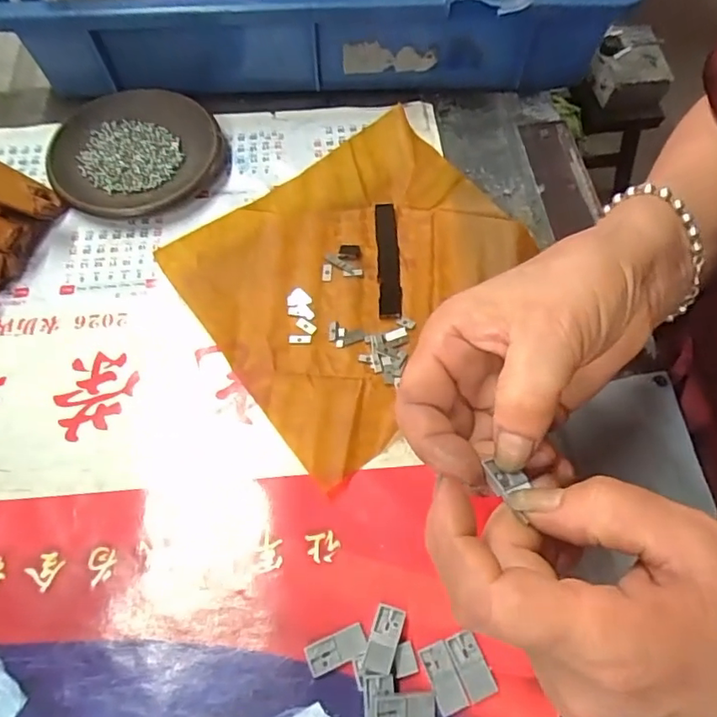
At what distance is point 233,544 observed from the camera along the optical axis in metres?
0.281

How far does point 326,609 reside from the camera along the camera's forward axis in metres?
0.266

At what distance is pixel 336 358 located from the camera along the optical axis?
0.324m

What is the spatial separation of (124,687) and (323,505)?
0.392 ft

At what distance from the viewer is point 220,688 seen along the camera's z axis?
25.1cm

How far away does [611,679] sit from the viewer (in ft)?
0.478

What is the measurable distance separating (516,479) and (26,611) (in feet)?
0.782

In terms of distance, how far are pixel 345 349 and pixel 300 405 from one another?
0.043 m

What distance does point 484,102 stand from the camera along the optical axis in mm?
419

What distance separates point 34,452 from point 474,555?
254 mm

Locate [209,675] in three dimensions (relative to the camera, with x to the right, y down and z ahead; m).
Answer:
(-0.068, 0.144, 0.253)

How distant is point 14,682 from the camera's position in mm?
254

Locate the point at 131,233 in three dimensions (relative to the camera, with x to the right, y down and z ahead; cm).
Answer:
(-15.1, -8.3, 37.2)

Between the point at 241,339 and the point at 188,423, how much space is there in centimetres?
5.8

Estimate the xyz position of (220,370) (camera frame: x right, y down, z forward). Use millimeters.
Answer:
(-80, 7, 323)

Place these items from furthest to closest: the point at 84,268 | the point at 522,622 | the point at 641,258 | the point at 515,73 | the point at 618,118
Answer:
the point at 618,118, the point at 515,73, the point at 84,268, the point at 641,258, the point at 522,622

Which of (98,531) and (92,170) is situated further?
(92,170)

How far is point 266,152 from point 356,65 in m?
0.090

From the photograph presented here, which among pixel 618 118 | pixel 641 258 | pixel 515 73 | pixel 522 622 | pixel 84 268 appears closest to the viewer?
pixel 522 622

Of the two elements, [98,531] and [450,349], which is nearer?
[450,349]

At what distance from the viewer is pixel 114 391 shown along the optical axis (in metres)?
0.319

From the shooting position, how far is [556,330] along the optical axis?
194 mm
